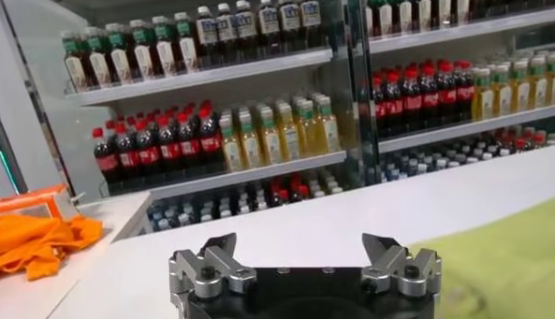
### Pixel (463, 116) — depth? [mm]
1184 mm

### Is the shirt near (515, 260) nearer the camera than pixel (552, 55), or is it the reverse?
the shirt near (515, 260)

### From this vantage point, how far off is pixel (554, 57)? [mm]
1165 mm

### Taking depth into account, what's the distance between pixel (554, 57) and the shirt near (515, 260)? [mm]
1241 mm

